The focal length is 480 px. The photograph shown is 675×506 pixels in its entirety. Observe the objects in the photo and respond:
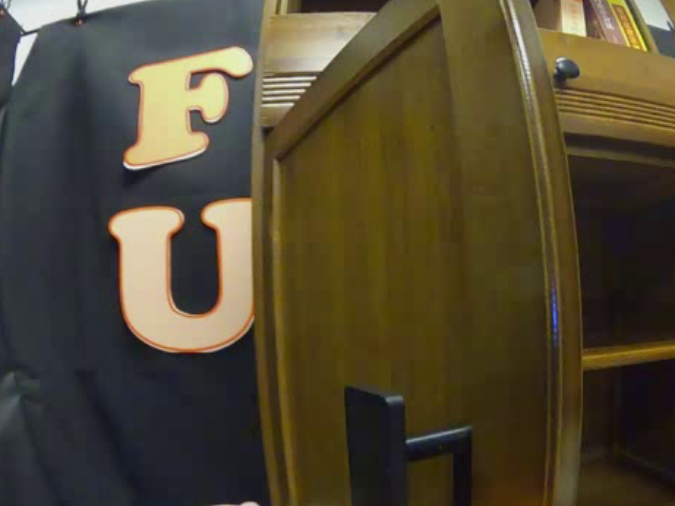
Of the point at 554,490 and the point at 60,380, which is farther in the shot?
the point at 60,380

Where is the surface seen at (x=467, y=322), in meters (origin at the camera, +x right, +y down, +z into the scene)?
(0.045, 0.027, 0.155)

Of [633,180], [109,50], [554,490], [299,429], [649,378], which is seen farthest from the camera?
[109,50]

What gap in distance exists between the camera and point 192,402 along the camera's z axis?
0.852m

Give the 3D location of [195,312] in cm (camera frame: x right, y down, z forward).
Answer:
(-27.5, 12.4, 86.6)

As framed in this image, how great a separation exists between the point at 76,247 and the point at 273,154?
2.324ft

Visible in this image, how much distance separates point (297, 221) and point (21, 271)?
2.512 ft

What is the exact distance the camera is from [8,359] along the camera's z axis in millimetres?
728

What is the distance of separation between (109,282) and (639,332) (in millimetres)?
980

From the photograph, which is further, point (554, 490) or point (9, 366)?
point (9, 366)

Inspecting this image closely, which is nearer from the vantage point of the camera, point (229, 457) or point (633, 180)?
point (633, 180)

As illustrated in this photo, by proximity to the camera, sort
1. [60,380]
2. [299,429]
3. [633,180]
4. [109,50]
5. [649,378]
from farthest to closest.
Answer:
[109,50]
[60,380]
[649,378]
[633,180]
[299,429]

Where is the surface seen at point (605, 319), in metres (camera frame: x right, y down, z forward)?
(0.456, 0.119, 0.697)

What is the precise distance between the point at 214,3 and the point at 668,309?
4.126 ft

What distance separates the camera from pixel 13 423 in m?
0.673

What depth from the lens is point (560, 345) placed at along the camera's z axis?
0.390ft

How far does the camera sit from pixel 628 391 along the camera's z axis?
65.8 cm

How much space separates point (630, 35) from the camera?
0.571 metres

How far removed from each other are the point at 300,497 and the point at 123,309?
673 mm

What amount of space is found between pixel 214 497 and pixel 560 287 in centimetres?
96.8

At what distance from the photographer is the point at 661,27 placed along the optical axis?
3.366ft

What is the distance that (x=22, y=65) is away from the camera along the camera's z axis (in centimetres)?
91.8

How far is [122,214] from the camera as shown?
34.91 inches
